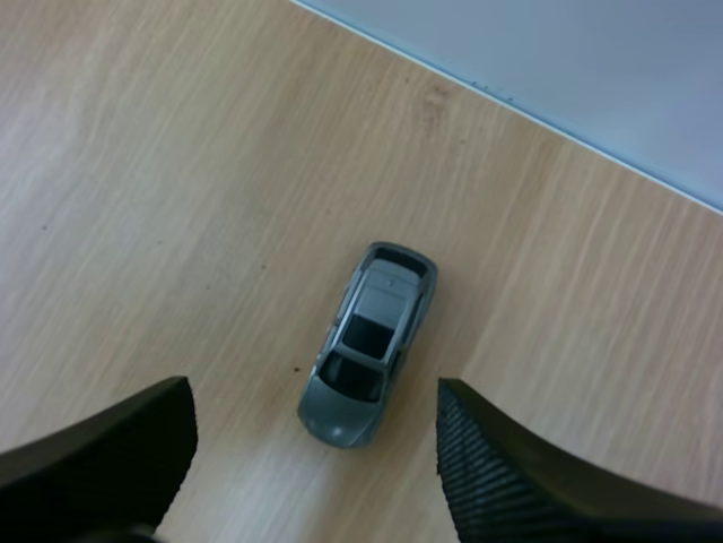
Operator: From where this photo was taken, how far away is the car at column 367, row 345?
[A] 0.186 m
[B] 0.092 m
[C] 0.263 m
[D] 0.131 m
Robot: D
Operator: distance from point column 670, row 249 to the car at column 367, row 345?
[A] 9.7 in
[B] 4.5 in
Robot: B
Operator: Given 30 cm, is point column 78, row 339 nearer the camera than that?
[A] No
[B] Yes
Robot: B
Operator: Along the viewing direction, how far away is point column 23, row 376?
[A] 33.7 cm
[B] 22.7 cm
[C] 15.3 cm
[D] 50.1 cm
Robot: C
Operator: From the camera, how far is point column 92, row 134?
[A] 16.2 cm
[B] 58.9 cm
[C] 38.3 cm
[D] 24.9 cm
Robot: A
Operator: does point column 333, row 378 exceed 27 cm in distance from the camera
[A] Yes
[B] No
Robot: B
